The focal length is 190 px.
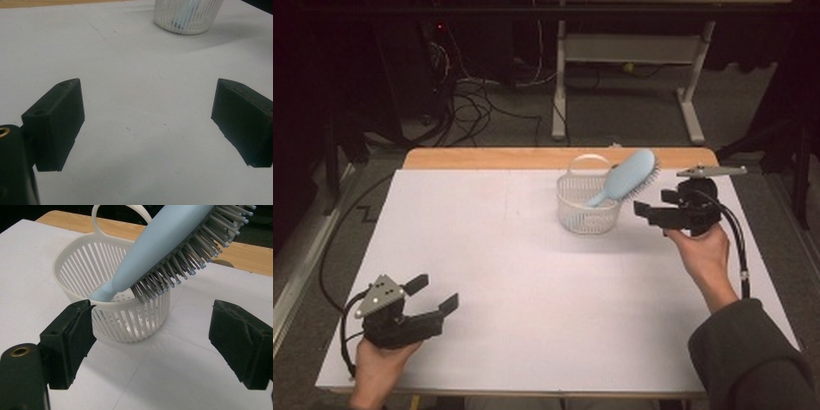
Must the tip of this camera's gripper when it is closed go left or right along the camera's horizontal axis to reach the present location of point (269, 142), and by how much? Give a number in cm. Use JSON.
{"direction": "right", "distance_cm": 4.8}

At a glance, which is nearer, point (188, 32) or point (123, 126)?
point (123, 126)

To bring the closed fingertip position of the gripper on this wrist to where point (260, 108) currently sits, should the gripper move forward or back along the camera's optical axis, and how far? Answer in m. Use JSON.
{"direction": "back", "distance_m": 0.033}

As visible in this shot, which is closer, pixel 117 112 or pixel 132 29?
pixel 117 112

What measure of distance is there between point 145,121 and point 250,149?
12.1 centimetres

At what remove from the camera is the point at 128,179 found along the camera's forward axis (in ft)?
0.49

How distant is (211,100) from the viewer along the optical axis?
0.765ft

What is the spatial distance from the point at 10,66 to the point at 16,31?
9.2 cm

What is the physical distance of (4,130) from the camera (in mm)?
73

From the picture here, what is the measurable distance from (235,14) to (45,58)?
50.1 cm

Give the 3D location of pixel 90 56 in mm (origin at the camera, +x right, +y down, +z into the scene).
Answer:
(-64, -65, 263)

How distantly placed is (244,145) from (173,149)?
0.315ft

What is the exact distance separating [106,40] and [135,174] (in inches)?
8.75

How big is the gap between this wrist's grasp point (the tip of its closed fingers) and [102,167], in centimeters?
8.2

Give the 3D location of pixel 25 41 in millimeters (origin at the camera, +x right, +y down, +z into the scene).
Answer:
(-159, -88, 268)

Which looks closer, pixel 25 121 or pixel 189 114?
pixel 25 121

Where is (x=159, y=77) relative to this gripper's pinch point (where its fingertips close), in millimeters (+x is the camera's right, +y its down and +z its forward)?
(24, -30, 144)

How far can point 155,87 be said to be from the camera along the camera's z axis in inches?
9.28

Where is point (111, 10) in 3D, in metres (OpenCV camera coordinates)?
(-0.053, -0.194, 0.392)

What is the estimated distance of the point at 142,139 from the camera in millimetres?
179

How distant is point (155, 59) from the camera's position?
281mm

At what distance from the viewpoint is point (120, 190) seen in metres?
0.14

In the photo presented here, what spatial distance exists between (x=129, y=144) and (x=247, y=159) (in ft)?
0.35

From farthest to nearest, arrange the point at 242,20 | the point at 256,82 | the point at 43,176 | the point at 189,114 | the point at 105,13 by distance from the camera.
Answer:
the point at 242,20 → the point at 105,13 → the point at 256,82 → the point at 189,114 → the point at 43,176

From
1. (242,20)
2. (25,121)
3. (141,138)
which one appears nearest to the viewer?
(25,121)

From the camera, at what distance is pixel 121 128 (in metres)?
0.18

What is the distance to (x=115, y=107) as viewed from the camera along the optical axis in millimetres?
203
